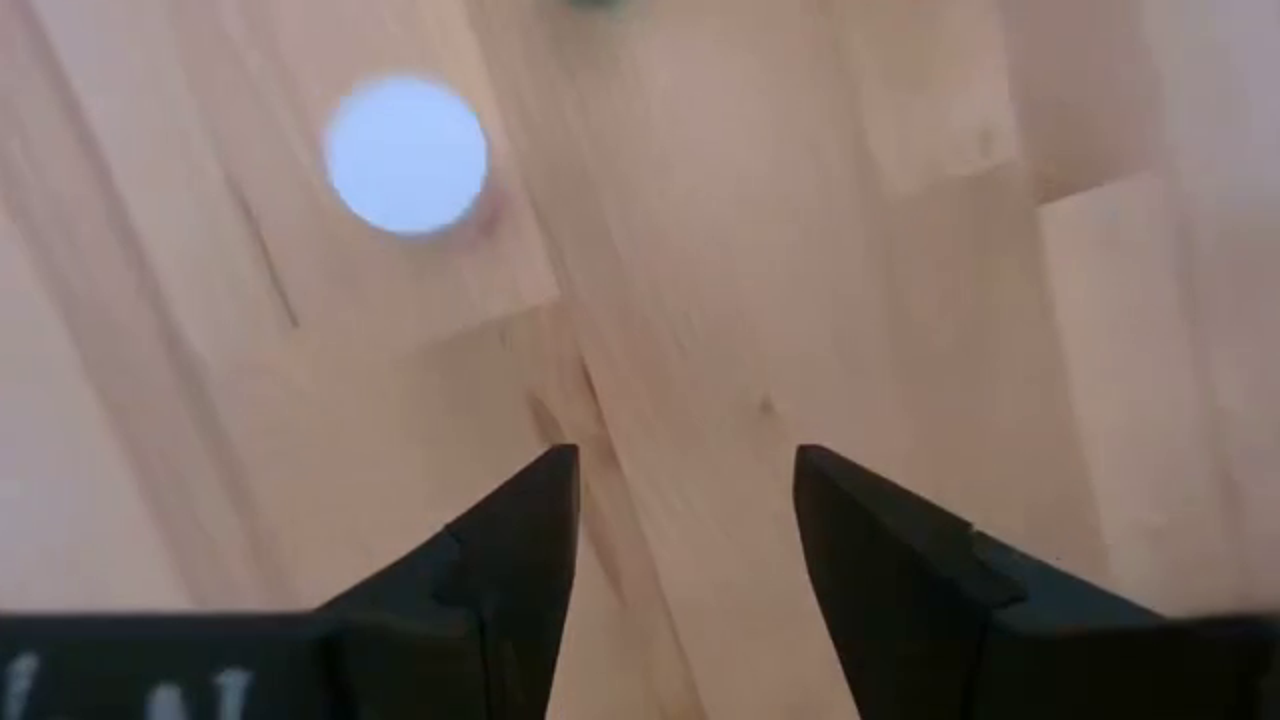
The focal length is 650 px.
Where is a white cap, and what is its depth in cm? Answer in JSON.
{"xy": [407, 147], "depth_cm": 10.3}
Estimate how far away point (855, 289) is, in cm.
18.4
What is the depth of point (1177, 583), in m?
0.212
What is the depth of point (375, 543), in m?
0.174
